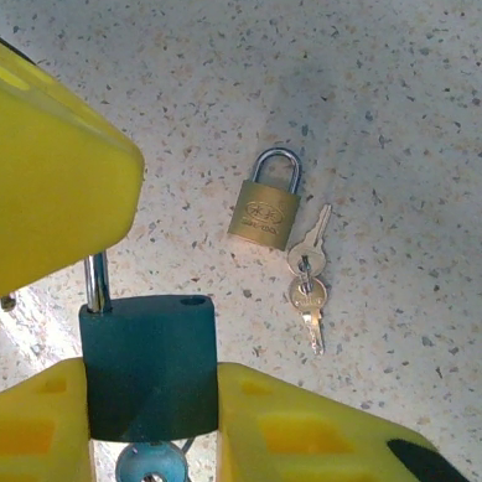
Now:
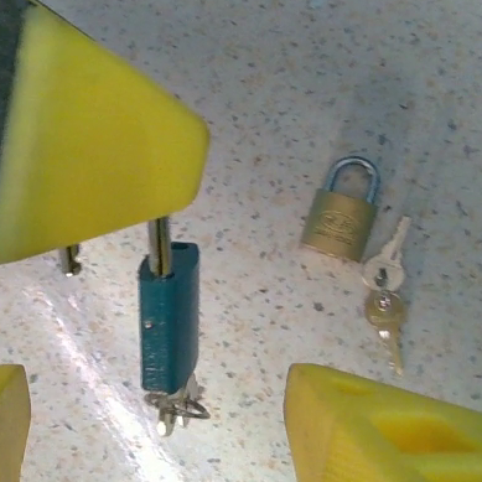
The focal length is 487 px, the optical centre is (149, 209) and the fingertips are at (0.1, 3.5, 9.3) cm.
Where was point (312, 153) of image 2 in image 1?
[240, 143]
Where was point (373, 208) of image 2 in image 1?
[296, 198]
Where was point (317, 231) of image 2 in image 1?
[244, 221]
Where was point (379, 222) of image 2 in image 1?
[302, 210]
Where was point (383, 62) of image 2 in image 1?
[306, 54]
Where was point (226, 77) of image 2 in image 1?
[156, 68]
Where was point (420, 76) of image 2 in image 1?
[340, 68]
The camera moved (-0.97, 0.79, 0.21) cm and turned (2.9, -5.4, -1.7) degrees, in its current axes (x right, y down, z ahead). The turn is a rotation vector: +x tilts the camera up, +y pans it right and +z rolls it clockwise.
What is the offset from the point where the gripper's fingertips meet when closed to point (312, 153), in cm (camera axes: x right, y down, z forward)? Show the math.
Match in image 1: (240, 143)
Lens distortion: small
Corrected for the turn = (240, 143) rotated by (-2.9, 5.4, 1.7) degrees = (289, 170)
Shift in x = 289 - 312 = -23 px
Pixels from centre = 289 - 149 = 140 px
Depth = (focal length * move right - pixels from centre * move ahead) / shift = (487 * (-0.97) - 140 * 0.21) / (-23) = (-472.39 - 29.4) / (-23) = -501.79 / (-23) = 21.8 cm
Right of the camera = (x - centre x) * depth / focal length = (312 - 149) * 21.8 / 487 = 7.3 cm
Down from the camera = (y - centre y) * depth / focal length = (153 - 209) * 21.8 / 487 = -2.5 cm
Offset = (right, down, depth) - fingertips = (7.3, -2.5, 21.8) - (0.1, 3.5, 9.3) = (7.2, -6.0, 12.5) cm
Between the fingers? no
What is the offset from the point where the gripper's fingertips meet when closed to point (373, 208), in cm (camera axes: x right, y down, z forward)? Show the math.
Match in image 1: (296, 198)
Lens distortion: small, but the parallax is too slight for a reliable depth
Depth ~ 18.9 cm
Right of the camera = (x - centre x) * depth / focal length = (373 - 149) * 18.9 / 487 = 8.7 cm
Down from the camera = (y - centre y) * depth / focal length = (208 - 209) * 18.9 / 487 = 0.0 cm
Offset = (right, down, depth) - fingertips = (8.7, 0.0, 18.9) - (0.1, 3.5, 9.3) = (8.6, -3.5, 9.6) cm
Between the fingers? no
